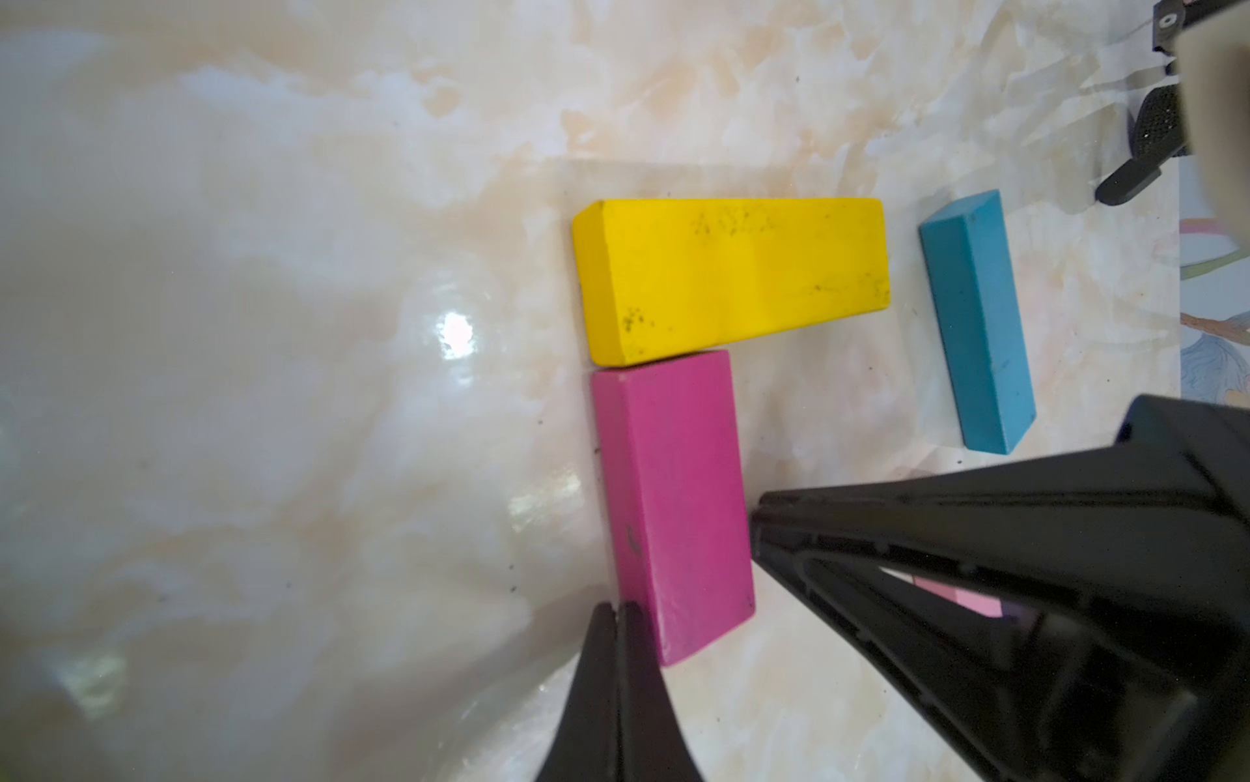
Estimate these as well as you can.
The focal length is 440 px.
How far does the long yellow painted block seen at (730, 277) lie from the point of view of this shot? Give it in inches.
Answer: 3.7
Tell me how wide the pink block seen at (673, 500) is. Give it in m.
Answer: 0.031
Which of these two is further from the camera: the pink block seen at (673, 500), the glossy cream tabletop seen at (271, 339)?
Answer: pink block
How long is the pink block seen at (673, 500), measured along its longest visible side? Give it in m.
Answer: 0.059
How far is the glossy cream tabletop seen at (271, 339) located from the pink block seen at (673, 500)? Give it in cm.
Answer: 7.5
